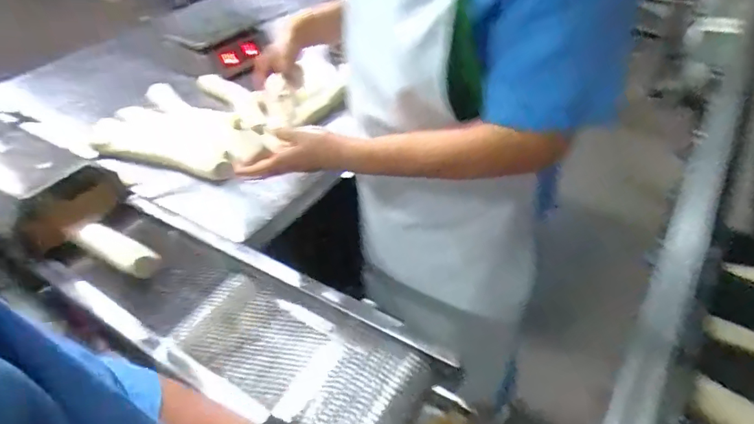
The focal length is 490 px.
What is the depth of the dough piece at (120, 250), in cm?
86.5
